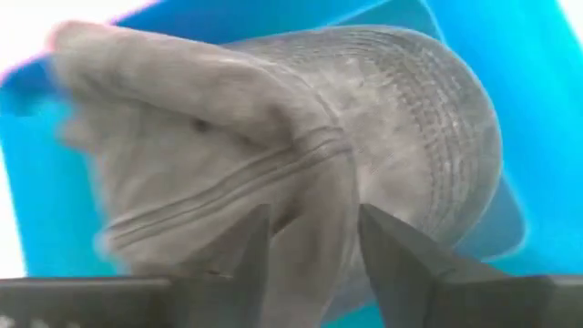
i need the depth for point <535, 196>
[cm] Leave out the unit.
14.6

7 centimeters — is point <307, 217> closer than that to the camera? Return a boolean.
false

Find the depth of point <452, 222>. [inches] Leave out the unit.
5.6

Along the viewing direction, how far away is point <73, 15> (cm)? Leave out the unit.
22.3

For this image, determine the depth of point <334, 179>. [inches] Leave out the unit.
4.6

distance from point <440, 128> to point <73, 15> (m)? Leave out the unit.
0.269

